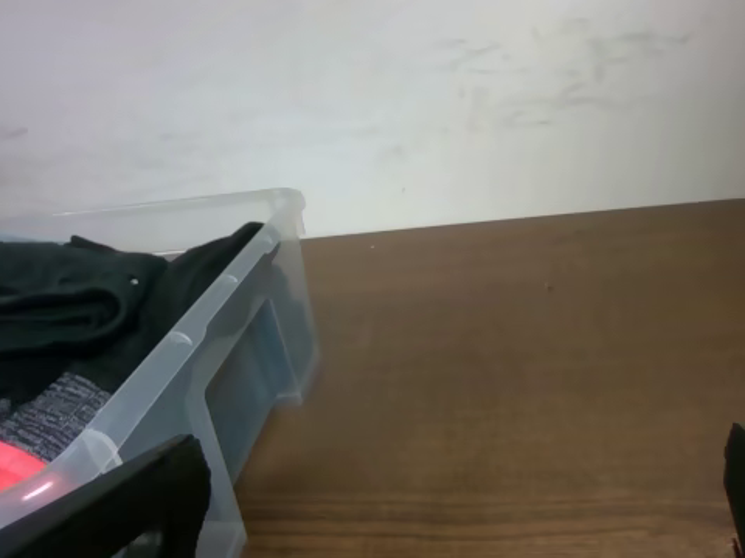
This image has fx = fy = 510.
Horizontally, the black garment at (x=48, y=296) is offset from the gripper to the left.
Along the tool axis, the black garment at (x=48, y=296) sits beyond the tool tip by 14.3 cm.
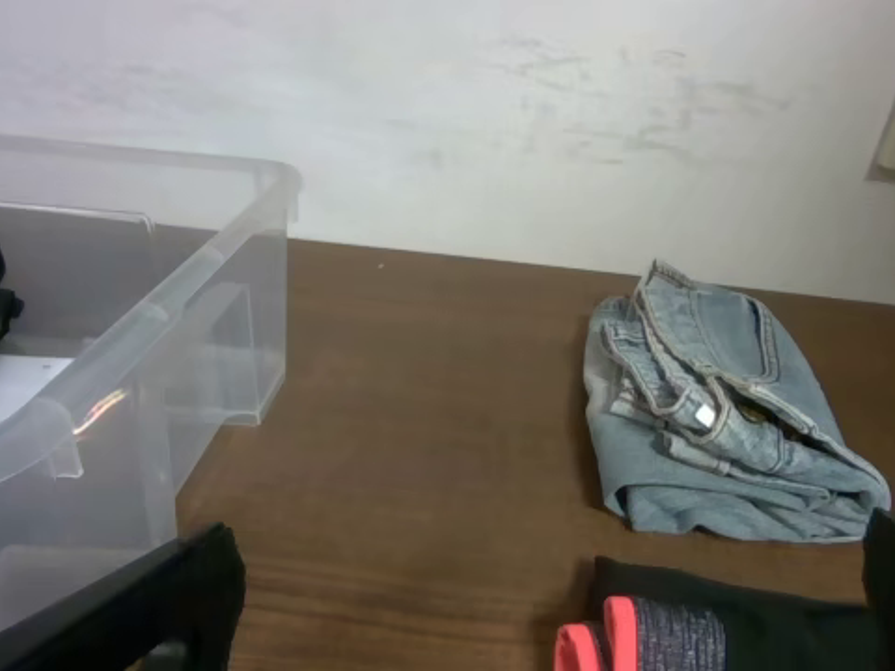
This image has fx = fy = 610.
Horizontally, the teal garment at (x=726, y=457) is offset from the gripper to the right.
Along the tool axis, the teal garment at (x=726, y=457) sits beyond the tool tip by 22.0 cm.
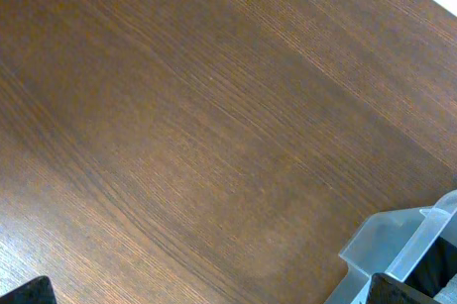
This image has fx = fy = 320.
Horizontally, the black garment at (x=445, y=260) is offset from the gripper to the right.
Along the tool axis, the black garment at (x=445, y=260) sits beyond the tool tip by 15.2 cm.
